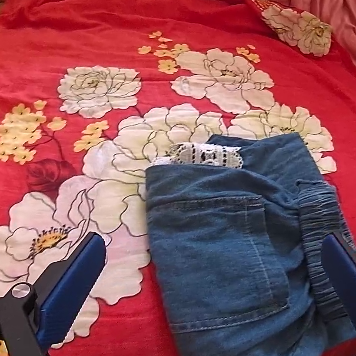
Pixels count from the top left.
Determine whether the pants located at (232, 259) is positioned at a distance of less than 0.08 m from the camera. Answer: No.
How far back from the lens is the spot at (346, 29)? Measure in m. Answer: 0.472 m.
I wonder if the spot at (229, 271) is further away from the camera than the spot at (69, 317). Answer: Yes.
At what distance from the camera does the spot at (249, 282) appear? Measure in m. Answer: 0.160 m.
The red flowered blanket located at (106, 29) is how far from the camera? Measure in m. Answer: 0.420 m.
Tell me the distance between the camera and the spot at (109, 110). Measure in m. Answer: 0.303 m.
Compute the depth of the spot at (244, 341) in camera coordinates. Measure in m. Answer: 0.141 m.
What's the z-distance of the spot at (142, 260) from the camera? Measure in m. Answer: 0.202 m.
